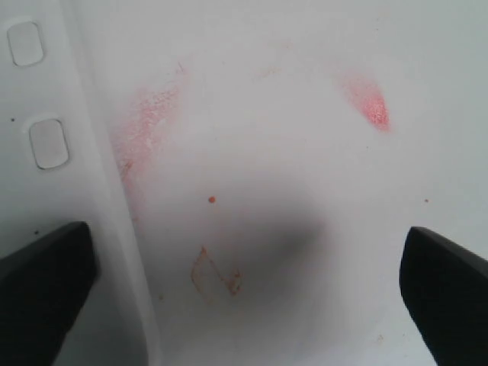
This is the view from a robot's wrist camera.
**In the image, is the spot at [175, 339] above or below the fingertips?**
below

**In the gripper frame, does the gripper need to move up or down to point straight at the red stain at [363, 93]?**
up

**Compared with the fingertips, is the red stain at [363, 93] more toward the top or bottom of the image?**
top

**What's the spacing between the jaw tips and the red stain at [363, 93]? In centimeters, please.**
9.6

